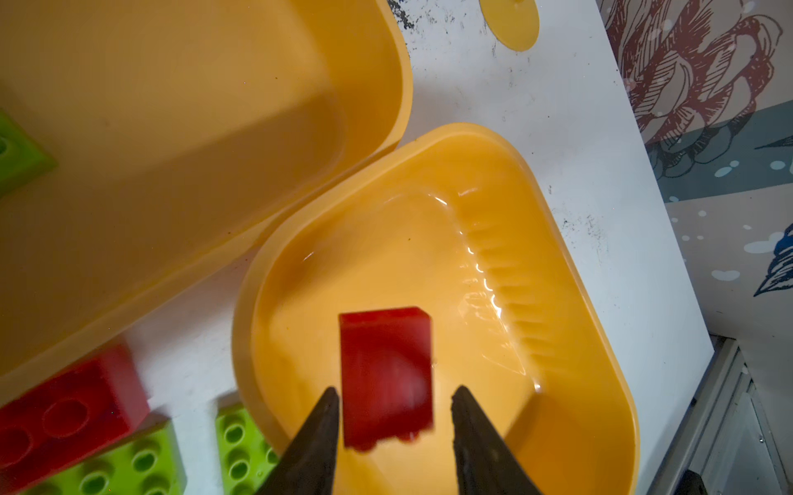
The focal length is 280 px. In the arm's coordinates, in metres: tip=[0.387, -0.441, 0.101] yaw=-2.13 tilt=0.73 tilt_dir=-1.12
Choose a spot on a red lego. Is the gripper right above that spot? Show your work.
Red lego: pixel (84, 409)
Where the gripper would land: (392, 402)
Offset right in the picture ≈ -0.100 m
Offset up in the picture ≈ -0.007 m
Picture right, in the arm's axes = (cos(yaw), sin(yaw)) = (cos(-2.13), sin(-2.13)) = (-0.531, -0.848)
Picture up, in the arm's axes = (-sin(yaw), cos(yaw)) = (0.848, -0.531)
Move = offset right × picture right + offset up × picture up = -0.100 × (-0.531, -0.848) + (-0.007) × (0.848, -0.531) = (0.047, 0.089) m
Goal = tip + move = (0.387, -0.441) + (0.047, 0.089) = (0.434, -0.352) m
Length of the move = √(0.047² + 0.089²) = 0.101 m
Lined up (within 0.02 m)? 0.101 ≥ 0.02, so no
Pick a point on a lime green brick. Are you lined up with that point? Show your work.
Lime green brick: pixel (138, 468)
Where the gripper would land: (392, 402)
Offset right in the picture ≈ -0.084 m
Offset up in the picture ≈ -0.035 m
Picture right, in the arm's axes = (cos(yaw), sin(yaw)) = (cos(-2.13), sin(-2.13)) = (-0.531, -0.848)
Picture up, in the arm's axes = (-sin(yaw), cos(yaw)) = (0.848, -0.531)
Move = offset right × picture right + offset up × picture up = -0.084 × (-0.531, -0.848) + (-0.035) × (0.848, -0.531) = (0.015, 0.090) m
Goal = tip + move = (0.387, -0.441) + (0.015, 0.090) = (0.402, -0.351) m
Length of the move = √(0.015² + 0.090²) = 0.091 m
Lined up (within 0.02 m)? 0.091 ≥ 0.02, so no
